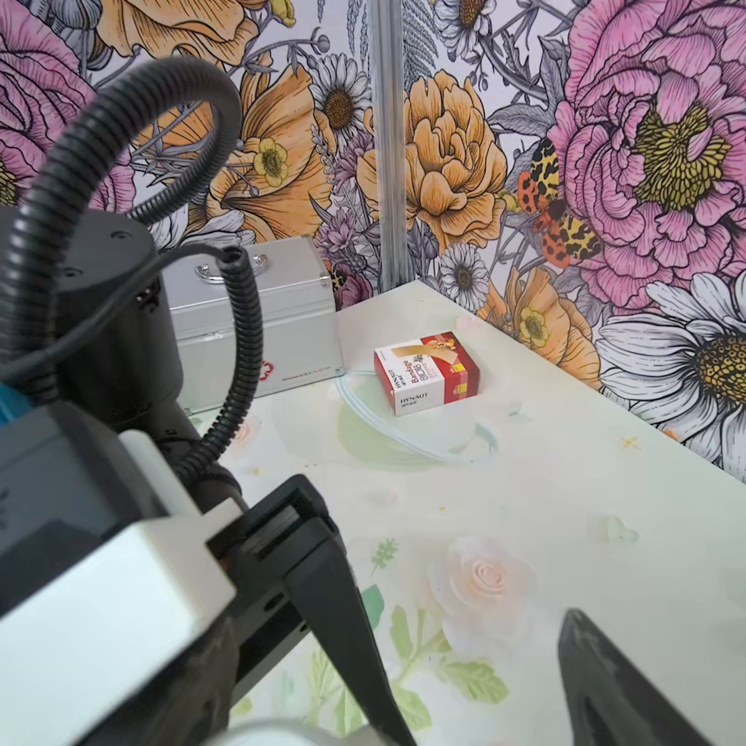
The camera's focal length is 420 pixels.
Operator: Compared with the metal case at [302, 350], is the red-and-white bandage box at [426, 368] further right or left in the photo?
Robot: Right.
Operator: Does the red-and-white bandage box at [426, 368] have a width smaller than 31 centimeters?
Robot: Yes.
